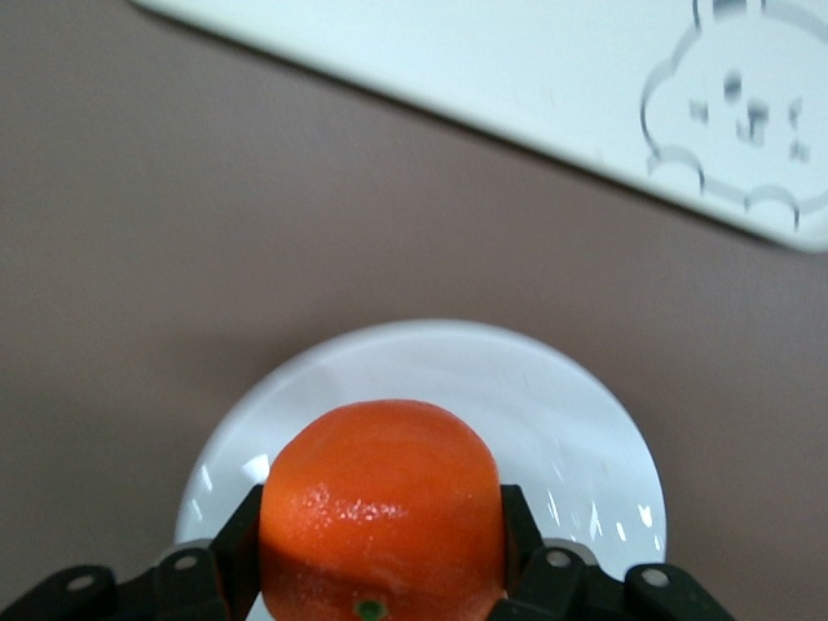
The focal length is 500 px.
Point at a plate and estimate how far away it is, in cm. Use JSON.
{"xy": [562, 439], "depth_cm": 23.6}
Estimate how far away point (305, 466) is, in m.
0.14
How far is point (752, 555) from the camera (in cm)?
28.6
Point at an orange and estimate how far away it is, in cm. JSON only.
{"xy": [381, 523], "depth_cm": 12.4}
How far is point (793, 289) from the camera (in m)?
0.26
